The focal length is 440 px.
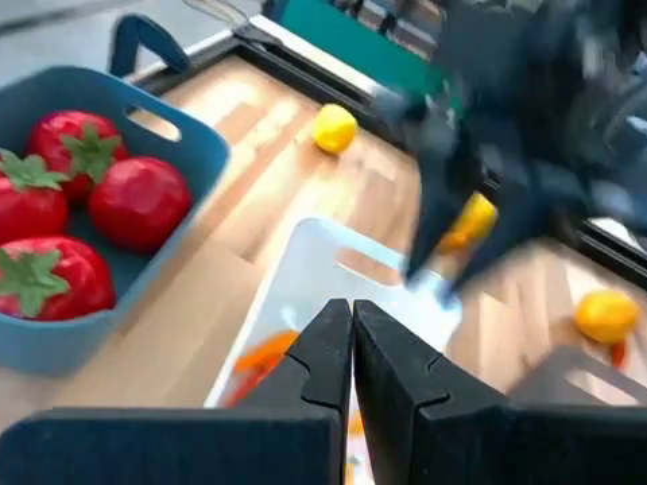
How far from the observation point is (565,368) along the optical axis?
1.074 feet

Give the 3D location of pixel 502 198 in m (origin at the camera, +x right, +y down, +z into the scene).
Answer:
(0.086, -0.021, 0.213)

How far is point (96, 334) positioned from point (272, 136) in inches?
13.60

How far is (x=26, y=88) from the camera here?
290mm

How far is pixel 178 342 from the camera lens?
29.5 centimetres

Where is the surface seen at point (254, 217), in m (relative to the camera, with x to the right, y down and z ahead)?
(-0.066, -0.023, 0.409)

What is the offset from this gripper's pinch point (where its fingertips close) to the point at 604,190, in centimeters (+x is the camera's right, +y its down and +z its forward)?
(11.6, -4.3, 8.5)

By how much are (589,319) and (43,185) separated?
0.53 metres

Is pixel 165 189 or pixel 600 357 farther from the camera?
pixel 600 357

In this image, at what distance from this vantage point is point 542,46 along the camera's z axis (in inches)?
6.61

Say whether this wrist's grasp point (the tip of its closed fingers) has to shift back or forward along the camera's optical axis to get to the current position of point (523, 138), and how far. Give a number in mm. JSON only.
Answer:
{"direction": "forward", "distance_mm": 106}

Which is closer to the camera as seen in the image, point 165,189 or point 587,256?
point 165,189

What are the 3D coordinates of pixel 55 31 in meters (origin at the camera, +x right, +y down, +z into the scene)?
(-1.307, -1.029, 2.090)

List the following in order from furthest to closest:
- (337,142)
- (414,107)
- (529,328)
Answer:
(337,142) > (529,328) > (414,107)

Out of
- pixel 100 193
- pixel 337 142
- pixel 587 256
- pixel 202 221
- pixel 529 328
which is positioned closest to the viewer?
pixel 100 193

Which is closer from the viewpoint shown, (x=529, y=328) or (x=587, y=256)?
(x=529, y=328)

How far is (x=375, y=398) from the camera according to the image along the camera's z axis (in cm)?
7.9

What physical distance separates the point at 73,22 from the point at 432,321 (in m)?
2.61

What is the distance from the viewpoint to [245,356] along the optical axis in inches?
11.65

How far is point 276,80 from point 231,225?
1.033 feet

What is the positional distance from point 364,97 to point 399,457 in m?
0.65

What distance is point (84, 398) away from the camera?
0.811 feet

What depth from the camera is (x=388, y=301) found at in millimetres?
343

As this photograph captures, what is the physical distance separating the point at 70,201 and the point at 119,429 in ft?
1.03

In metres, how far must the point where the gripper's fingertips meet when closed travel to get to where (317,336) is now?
0.03

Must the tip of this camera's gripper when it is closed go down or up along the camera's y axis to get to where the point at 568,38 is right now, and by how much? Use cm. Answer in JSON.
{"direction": "up", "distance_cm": 9.8}

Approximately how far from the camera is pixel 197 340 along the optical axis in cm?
30.2
